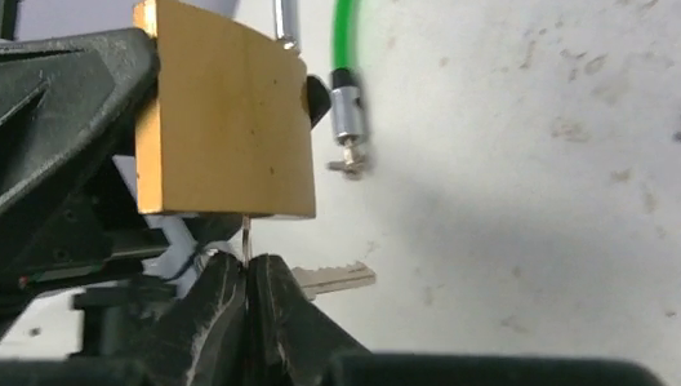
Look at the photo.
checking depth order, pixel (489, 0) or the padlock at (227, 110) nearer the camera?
The padlock at (227, 110)

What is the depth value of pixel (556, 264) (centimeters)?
About 28.4 cm

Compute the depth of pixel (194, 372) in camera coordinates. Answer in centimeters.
About 6.9 cm

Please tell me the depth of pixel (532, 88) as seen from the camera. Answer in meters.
About 0.309 m

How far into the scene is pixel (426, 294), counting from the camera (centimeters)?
About 34.9 cm

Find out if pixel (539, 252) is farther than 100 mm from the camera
Yes

